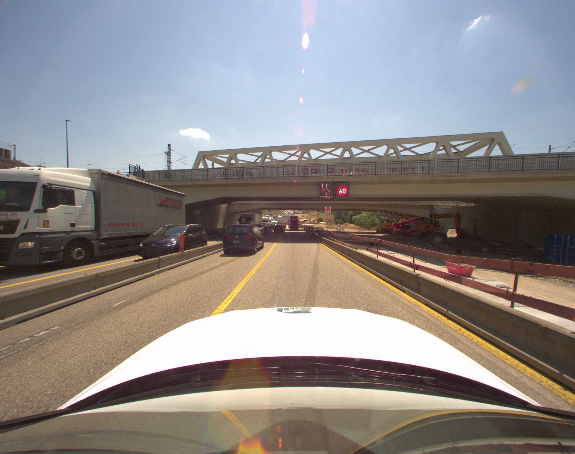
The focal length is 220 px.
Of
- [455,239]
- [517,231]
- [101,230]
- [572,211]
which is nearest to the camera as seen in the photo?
[101,230]

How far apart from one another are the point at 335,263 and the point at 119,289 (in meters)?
6.87

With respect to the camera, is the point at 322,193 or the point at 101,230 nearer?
the point at 101,230

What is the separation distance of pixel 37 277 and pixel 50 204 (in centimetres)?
251

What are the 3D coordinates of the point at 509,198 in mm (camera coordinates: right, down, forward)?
(22397, -2777, 22115)

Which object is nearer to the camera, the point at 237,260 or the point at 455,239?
the point at 237,260

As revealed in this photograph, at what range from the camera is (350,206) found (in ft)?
169

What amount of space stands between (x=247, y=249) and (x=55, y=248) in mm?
6742

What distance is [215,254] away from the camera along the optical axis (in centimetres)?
1182

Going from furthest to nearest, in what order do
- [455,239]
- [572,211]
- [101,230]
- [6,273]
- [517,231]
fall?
[455,239] → [517,231] → [572,211] → [101,230] → [6,273]

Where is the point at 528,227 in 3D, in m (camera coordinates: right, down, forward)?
(30.57, 0.25, 27.71)

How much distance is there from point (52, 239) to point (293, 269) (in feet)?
27.2

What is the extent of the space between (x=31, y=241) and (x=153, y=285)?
18.7ft

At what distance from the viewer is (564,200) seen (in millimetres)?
20000

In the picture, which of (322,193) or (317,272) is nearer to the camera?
(317,272)

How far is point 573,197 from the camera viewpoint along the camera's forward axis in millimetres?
18391

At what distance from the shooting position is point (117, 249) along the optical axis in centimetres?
1006

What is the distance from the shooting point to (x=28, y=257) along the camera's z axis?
7395 millimetres

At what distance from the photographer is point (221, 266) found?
824cm

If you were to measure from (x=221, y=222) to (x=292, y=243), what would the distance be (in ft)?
124

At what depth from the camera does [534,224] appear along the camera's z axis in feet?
88.6

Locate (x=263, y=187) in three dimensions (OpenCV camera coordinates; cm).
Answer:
(-325, -434, 2502)

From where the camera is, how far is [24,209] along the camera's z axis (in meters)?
7.26
